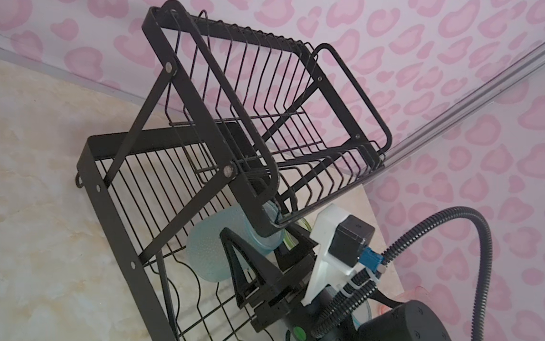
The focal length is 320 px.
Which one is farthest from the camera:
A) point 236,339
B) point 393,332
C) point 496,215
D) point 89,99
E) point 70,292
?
point 496,215

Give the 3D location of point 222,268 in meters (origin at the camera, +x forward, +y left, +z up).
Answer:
(0.388, 0.064, -0.116)

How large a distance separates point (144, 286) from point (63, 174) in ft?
0.602

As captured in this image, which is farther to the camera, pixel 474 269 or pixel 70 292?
pixel 474 269

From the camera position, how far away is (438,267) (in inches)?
32.75

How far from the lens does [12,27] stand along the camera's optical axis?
43.1cm

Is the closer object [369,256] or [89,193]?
[369,256]

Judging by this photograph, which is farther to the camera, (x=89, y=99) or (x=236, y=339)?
(x=89, y=99)

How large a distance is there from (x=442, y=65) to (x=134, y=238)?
2.283 ft

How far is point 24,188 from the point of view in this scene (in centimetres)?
35.7

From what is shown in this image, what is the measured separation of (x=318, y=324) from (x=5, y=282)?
0.316m

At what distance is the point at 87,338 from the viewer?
321 mm

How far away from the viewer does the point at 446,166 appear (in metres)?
0.861

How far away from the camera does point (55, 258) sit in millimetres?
340

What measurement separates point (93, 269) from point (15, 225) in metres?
0.094

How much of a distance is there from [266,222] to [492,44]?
72.3 centimetres

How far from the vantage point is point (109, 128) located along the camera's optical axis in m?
0.478

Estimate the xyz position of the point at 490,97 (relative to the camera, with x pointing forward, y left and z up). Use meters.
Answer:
(0.807, -0.512, 0.158)

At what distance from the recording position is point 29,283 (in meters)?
0.313

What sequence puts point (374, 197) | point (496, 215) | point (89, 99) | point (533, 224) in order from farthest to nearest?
point (374, 197)
point (496, 215)
point (533, 224)
point (89, 99)

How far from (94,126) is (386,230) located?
2.631 feet

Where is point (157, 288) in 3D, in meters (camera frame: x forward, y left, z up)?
(0.385, 0.146, -0.140)

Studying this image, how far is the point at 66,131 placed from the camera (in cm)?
42.8
